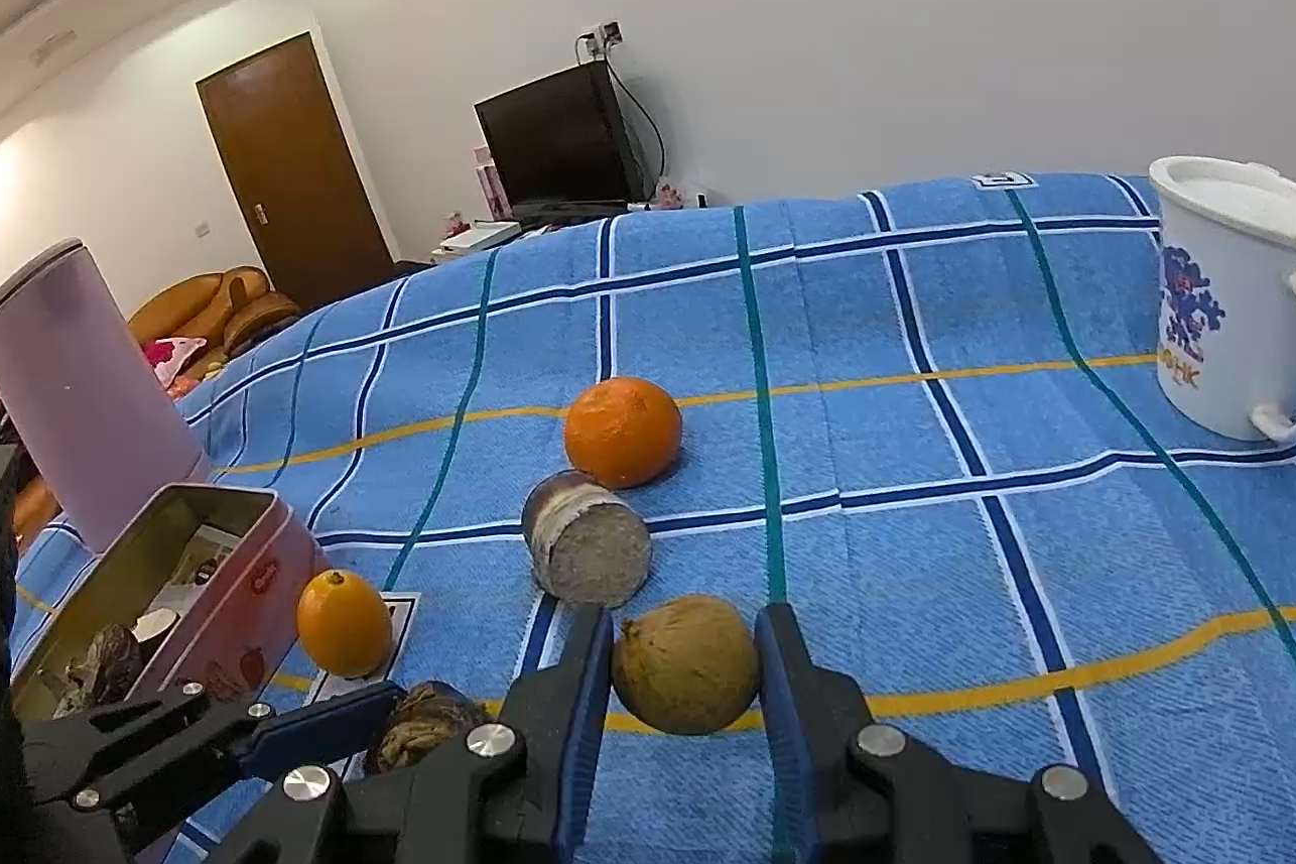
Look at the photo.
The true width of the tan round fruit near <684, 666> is 2.7cm.
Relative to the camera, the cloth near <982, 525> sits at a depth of 18.2cm.
